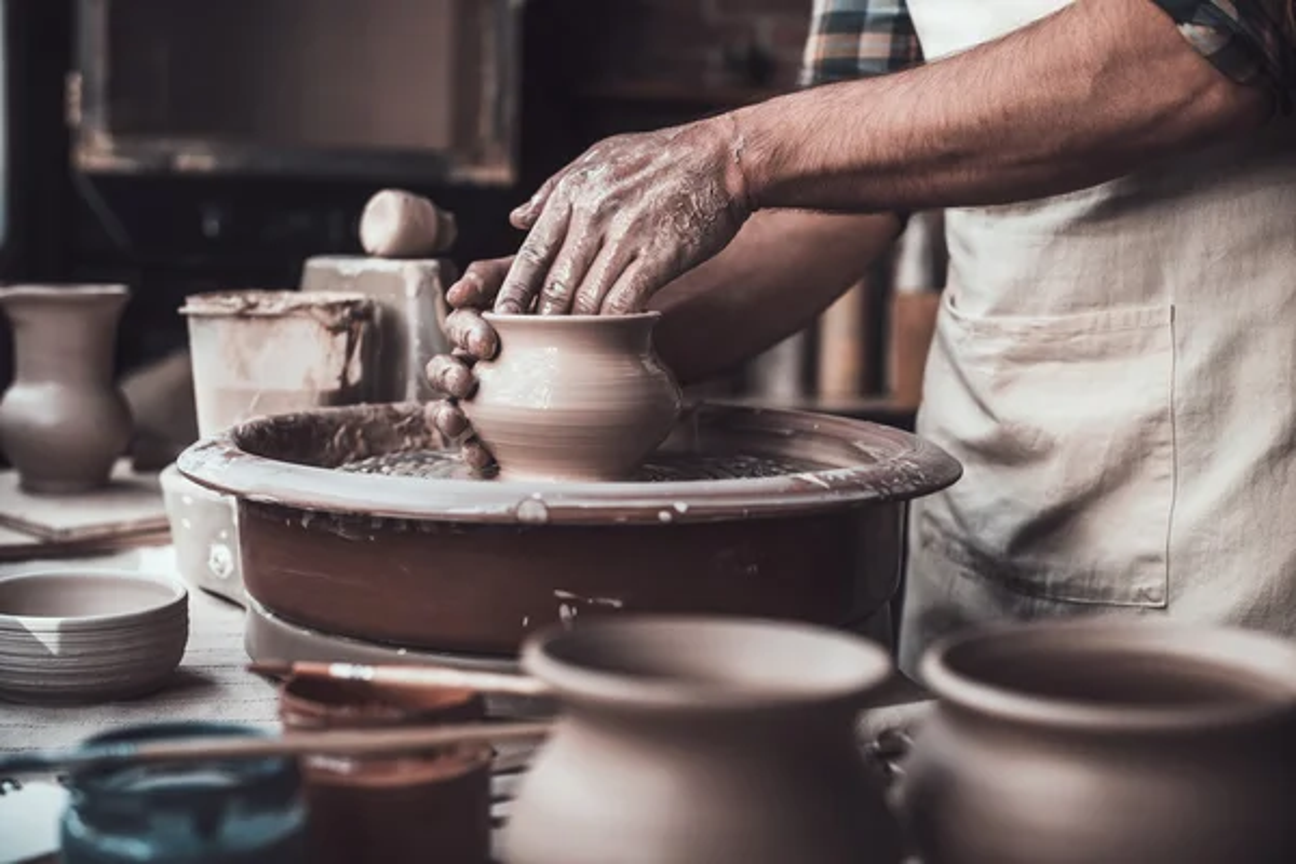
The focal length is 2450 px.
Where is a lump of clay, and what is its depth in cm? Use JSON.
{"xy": [405, 225], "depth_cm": 177.3}
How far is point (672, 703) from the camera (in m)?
0.933
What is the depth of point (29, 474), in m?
1.971
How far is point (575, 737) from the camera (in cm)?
97.1
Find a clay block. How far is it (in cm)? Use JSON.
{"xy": [396, 314], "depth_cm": 176.0}
